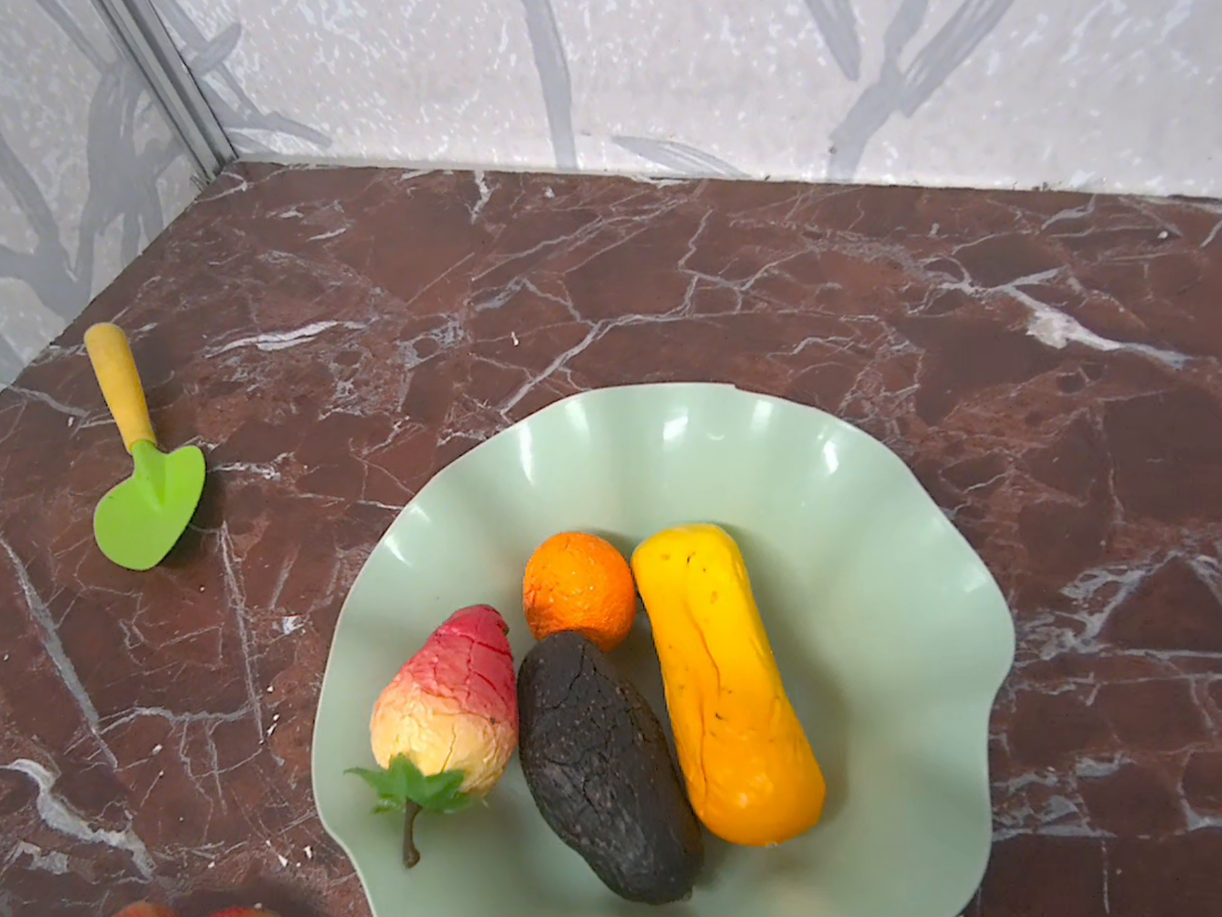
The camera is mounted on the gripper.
Getting the green shovel at (141, 515) to the small orange ball at (577, 579) means moving it which way on screen, right or left?
Answer: right
What horizontal direction, left or right, takes the green shovel at (141, 515) to the dark avocado at (599, 764) in this picture?
Answer: right
For the green shovel at (141, 515) to reach the small orange ball at (577, 579), which depth direction relative to the camera is needed: farther or closer?
Answer: closer
For the green shovel at (141, 515) to reach the dark avocado at (599, 764), which depth direction relative to the camera is needed: farther or closer?
Answer: closer
Considering only the image's vertical axis, to reach the green shovel at (141, 515), which way does the dark avocado at (599, 764) need to move?
Answer: up
Is the dark avocado at (599, 764) thinner than 2 centimetres in width?
Answer: No
